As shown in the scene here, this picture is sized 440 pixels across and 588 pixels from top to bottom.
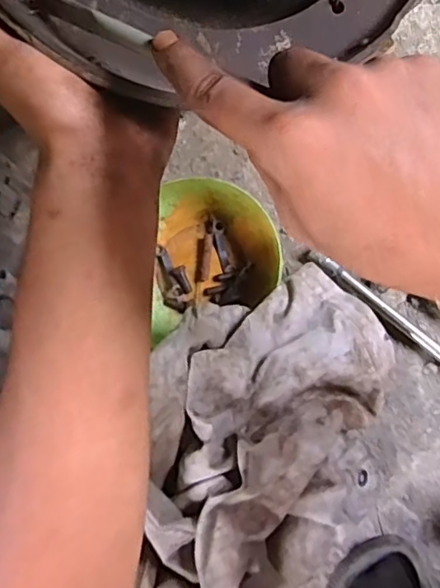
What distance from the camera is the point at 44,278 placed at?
0.269 meters

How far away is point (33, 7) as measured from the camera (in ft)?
0.799

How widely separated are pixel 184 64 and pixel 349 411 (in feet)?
1.485

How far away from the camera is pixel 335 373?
563mm

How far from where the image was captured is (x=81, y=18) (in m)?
0.234

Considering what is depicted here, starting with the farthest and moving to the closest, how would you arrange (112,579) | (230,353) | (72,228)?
(230,353)
(112,579)
(72,228)

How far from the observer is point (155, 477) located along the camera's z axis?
54.9 cm

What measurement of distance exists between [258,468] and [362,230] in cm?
37.3

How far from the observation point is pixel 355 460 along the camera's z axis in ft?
1.873

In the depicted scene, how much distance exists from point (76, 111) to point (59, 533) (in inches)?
7.25

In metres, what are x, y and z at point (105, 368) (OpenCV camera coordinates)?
(-0.051, 0.030, 0.285)

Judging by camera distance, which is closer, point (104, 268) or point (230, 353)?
point (104, 268)

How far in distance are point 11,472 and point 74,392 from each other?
0.039 m

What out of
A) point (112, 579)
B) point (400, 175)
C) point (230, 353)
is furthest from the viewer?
point (230, 353)

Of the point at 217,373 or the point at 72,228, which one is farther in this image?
the point at 217,373

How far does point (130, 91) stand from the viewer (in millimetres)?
249

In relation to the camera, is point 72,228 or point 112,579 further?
point 112,579

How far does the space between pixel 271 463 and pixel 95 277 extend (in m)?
0.307

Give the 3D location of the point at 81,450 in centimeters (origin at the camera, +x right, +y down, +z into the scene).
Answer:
(-5.9, 6.4, 28.5)

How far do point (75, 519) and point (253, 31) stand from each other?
0.238 meters

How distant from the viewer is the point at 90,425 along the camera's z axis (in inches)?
11.24

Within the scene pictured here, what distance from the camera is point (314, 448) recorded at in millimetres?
533

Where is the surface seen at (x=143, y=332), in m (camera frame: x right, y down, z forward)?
(-0.036, 0.015, 0.298)
